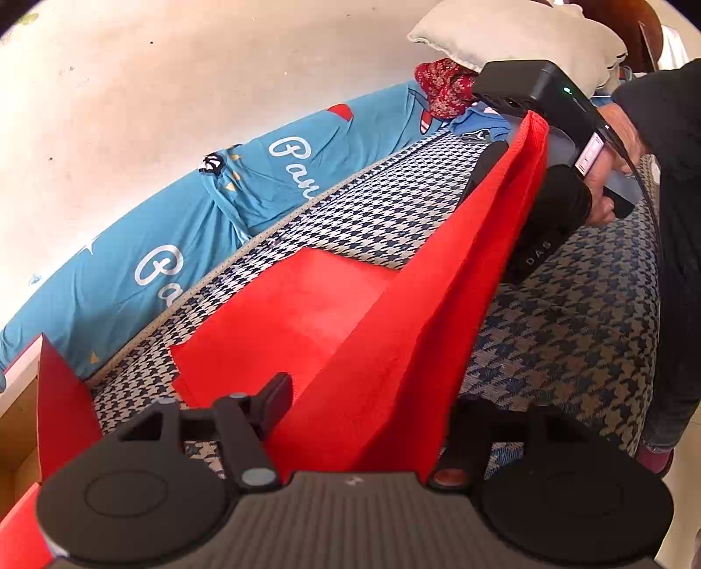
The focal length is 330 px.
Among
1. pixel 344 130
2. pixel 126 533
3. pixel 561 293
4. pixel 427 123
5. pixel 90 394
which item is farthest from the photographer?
pixel 427 123

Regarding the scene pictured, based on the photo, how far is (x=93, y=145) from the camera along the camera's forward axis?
37.8 cm

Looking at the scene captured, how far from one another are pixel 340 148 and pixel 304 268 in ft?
1.234

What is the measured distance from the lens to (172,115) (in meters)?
0.463

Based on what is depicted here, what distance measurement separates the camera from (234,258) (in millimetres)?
488

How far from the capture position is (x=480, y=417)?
8.6cm

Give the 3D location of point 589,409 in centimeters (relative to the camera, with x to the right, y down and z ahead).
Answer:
(15.6, 7.0, 16.5)

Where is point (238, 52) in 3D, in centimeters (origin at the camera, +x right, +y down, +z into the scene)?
(-23.8, -52.6, 50.1)

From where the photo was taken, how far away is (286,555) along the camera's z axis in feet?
0.127

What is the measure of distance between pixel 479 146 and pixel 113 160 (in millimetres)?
719

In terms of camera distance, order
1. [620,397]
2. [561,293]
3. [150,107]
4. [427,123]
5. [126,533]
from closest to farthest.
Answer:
[126,533], [620,397], [561,293], [150,107], [427,123]

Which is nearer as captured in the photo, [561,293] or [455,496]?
[455,496]

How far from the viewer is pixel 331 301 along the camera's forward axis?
0.319m

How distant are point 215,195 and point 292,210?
143 millimetres

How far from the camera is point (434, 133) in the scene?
751 millimetres

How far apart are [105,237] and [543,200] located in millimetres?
555

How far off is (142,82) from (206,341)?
506 mm

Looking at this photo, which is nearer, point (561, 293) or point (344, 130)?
point (561, 293)

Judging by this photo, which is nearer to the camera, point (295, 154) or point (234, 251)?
point (234, 251)

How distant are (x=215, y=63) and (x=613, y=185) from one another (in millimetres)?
686

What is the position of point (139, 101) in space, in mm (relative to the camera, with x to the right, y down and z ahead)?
(-386, -367, 410)

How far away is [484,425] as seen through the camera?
8.1 cm

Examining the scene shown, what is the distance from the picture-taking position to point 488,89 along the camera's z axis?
181mm
